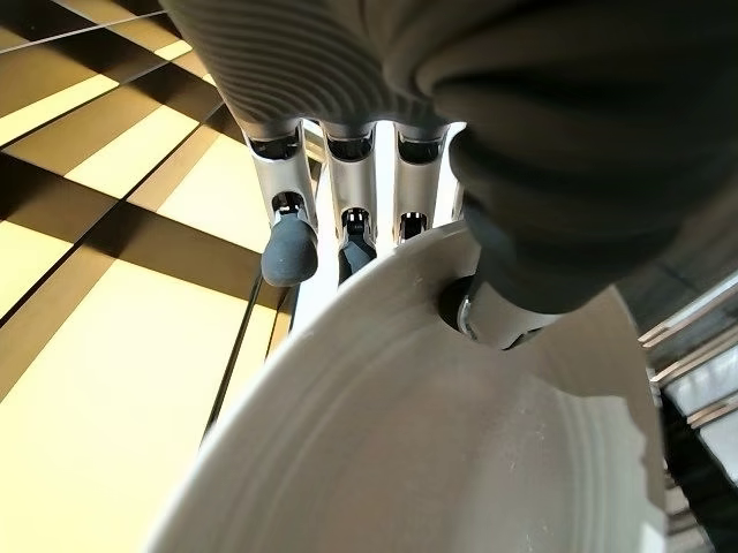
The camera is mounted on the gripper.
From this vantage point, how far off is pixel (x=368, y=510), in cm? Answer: about 11.1 centimetres
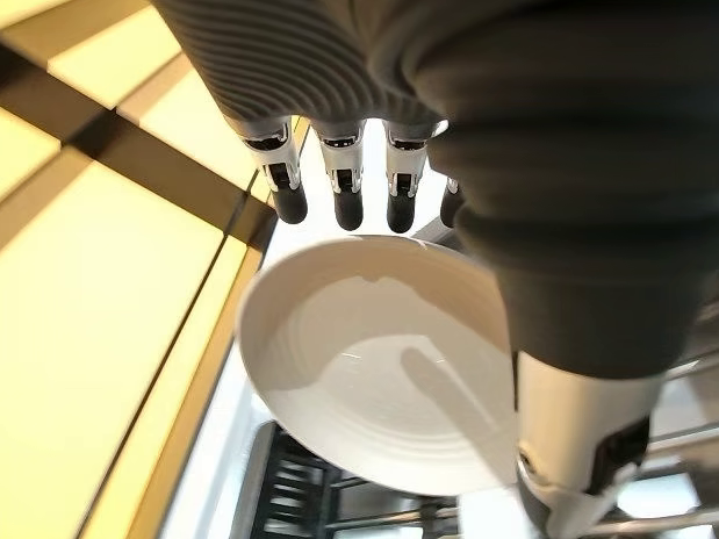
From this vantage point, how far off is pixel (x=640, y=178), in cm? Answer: about 4.6 centimetres
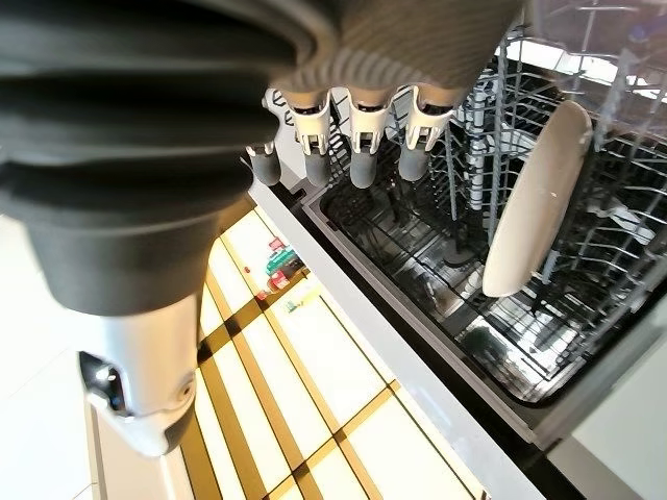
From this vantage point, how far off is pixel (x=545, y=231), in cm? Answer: about 27.2 centimetres
